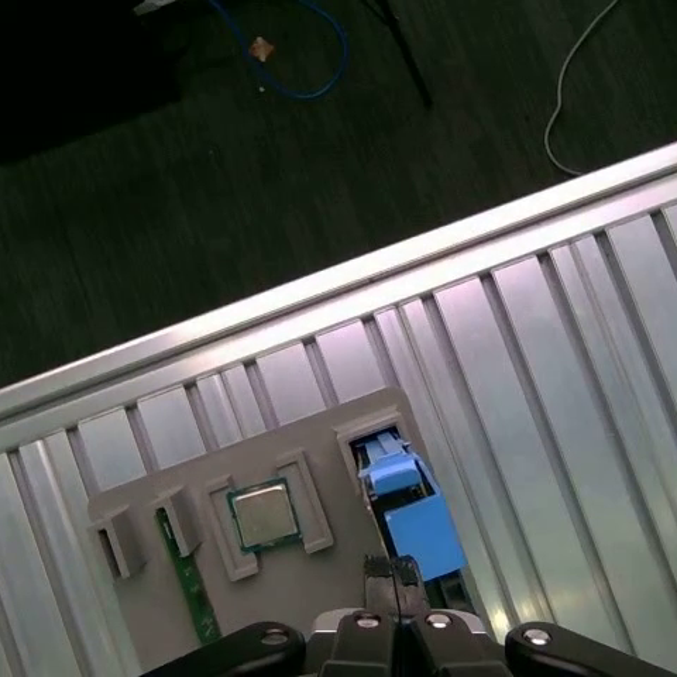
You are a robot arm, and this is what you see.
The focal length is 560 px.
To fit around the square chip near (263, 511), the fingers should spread 3.5 cm.
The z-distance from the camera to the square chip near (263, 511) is 32.6 cm.
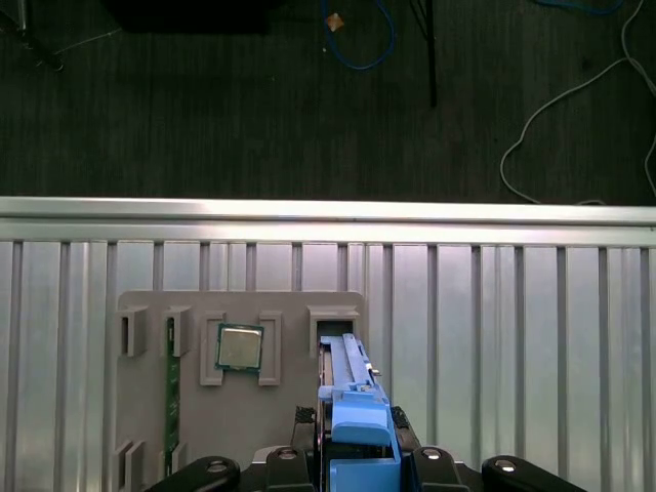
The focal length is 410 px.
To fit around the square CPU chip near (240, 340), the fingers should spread 3.5 cm.
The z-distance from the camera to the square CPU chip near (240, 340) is 32.8 cm.
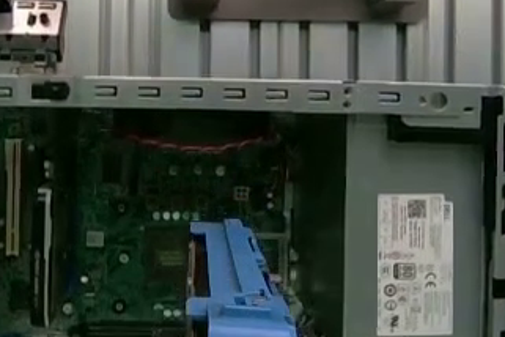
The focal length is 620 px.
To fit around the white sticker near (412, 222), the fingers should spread 4.1 cm.
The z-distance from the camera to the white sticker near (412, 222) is 34.1 cm.
